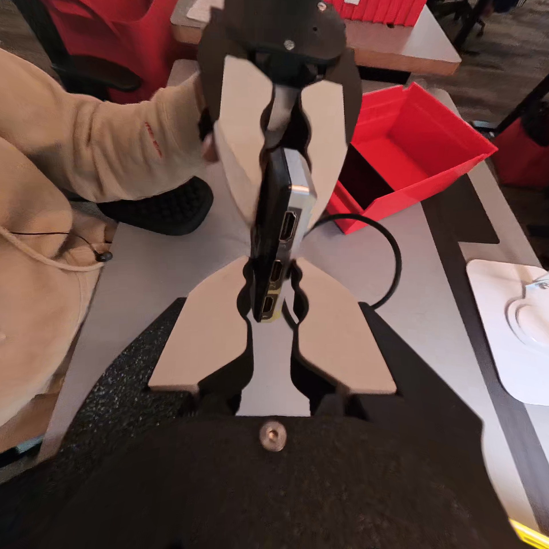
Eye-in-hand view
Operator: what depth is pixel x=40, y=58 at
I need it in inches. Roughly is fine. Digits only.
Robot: 67
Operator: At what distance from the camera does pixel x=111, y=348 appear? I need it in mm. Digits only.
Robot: 302
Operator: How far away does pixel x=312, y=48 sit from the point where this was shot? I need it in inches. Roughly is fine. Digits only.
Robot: 5
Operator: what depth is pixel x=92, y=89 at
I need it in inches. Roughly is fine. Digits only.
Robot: 26
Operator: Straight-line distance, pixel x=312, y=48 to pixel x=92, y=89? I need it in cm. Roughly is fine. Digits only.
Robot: 86
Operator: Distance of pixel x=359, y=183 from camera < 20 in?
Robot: Yes.
